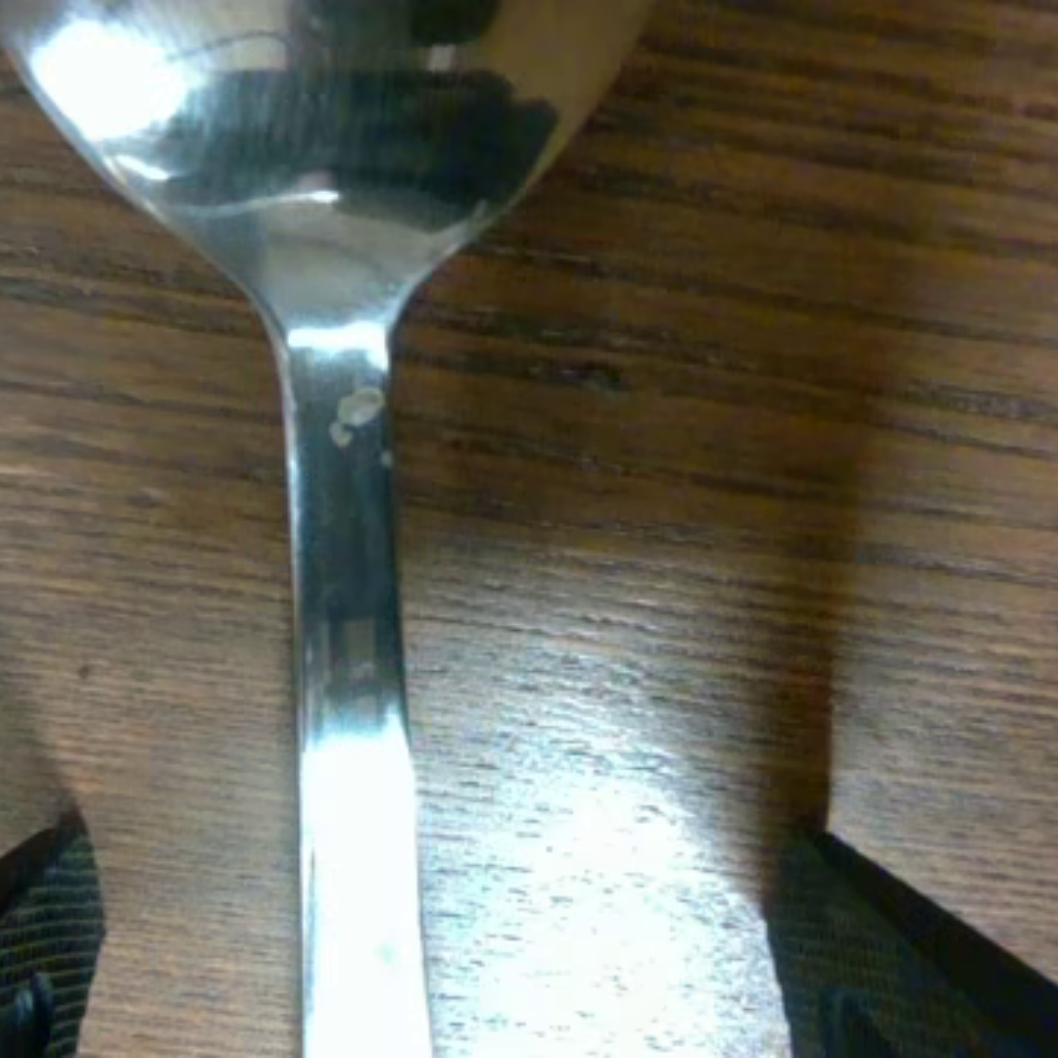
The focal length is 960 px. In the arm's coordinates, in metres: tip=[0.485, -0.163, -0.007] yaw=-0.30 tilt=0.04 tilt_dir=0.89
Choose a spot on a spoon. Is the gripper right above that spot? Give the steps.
Spoon: pixel (324, 130)
Going straight down, the gripper lands at: (421, 875)
Offset right in the image ≈ -0.005 m
Offset up in the image ≈ 0.068 m
Image right, in the arm's axes = (cos(yaw), sin(yaw)) = (cos(-0.30), sin(-0.30)) = (0.955, -0.296)
Image up, in the arm's axes = (-sin(yaw), cos(yaw)) = (0.296, 0.955)
Move = offset right · image right + offset up · image up = -0.005 · (0.955, -0.296) + 0.068 · (0.296, 0.955) = (0.015, 0.066) m
Goal = tip + move = (0.485, -0.163) + (0.015, 0.066) = (0.500, -0.097) m
Distance to move = √(0.015² + 0.066²) = 0.068 m
Lined up (within 0.02 m)? 0.068 ≥ 0.02, so no
